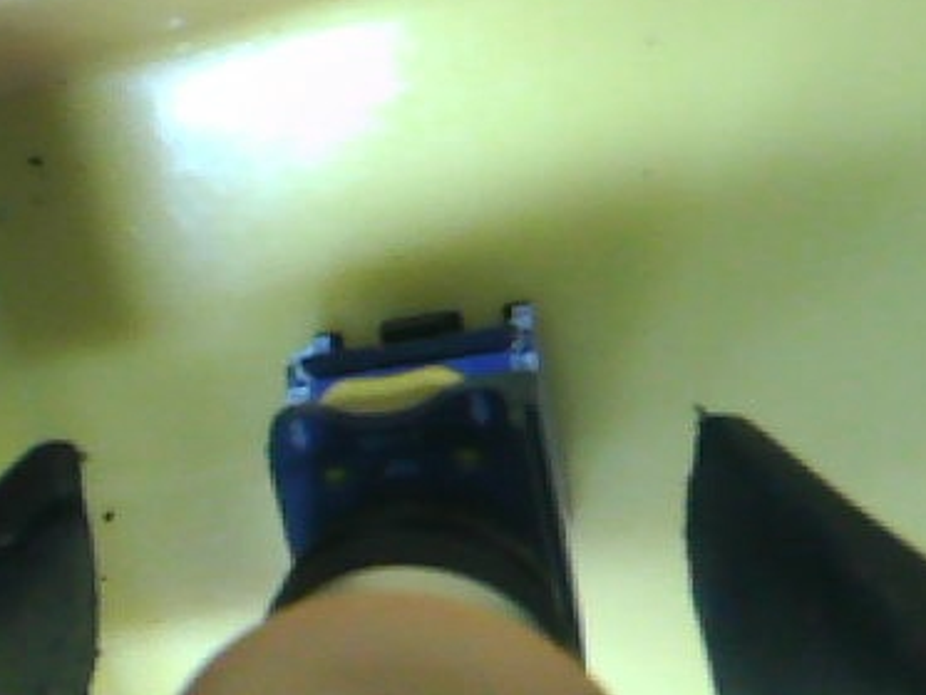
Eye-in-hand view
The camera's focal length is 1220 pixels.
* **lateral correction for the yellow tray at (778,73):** right
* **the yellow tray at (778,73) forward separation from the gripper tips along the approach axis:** 0.048 metres
